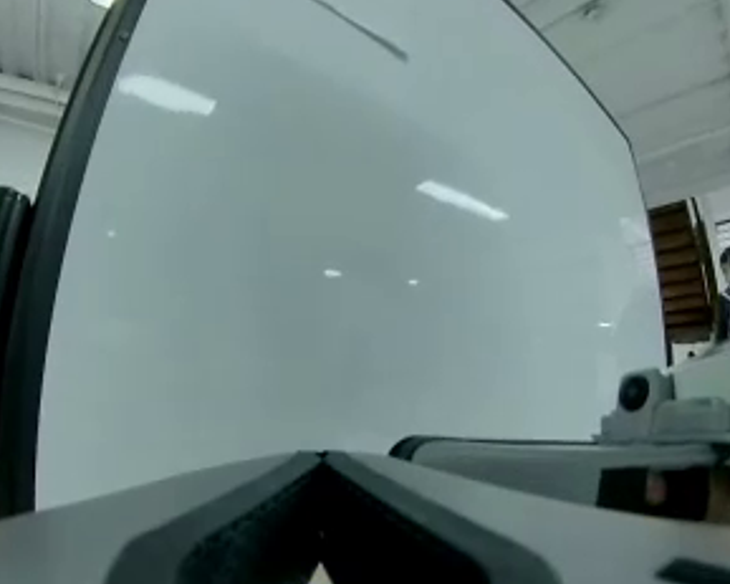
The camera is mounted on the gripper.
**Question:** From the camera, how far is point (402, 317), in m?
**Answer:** 0.277 m.

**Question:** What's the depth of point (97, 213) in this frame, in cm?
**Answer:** 15.4 cm.

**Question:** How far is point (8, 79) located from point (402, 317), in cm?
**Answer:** 249.6 cm.

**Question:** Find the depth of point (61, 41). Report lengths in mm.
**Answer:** 1347 mm.

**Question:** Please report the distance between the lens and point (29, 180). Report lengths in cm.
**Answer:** 151.9 cm.

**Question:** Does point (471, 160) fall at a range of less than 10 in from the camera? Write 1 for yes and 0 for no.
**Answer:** 0

